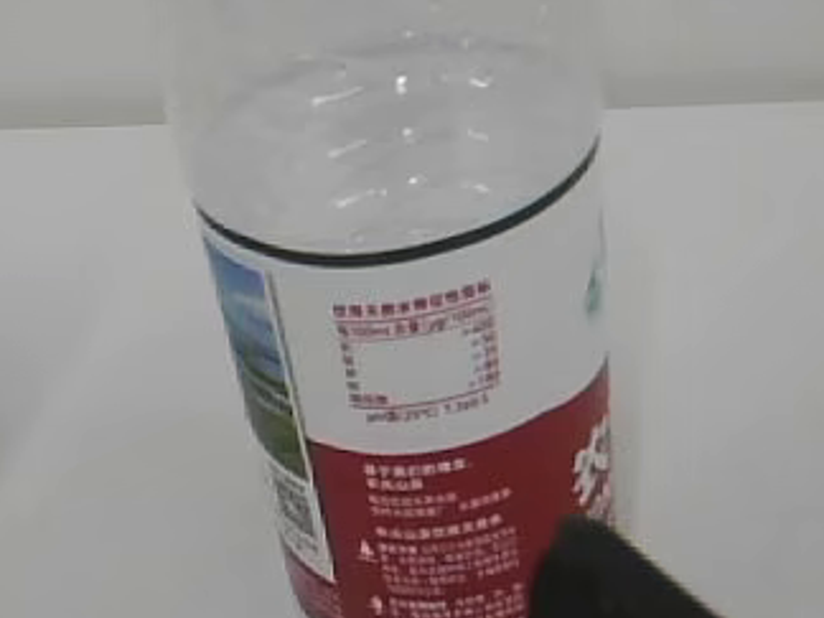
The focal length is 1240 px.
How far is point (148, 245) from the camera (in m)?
0.414
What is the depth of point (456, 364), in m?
0.180
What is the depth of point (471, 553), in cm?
20.1
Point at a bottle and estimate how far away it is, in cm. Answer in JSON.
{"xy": [385, 108], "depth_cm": 16.6}
